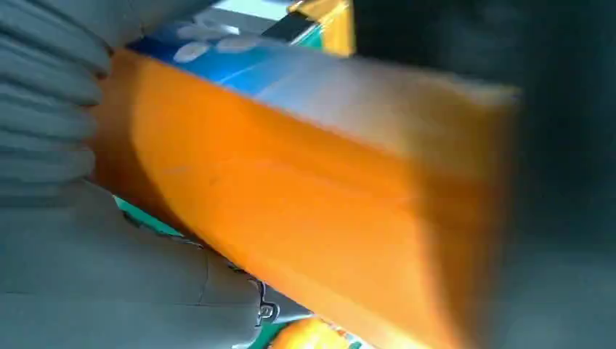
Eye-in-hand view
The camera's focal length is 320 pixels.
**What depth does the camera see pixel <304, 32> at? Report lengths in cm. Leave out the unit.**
23

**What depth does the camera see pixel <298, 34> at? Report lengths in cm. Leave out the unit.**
23

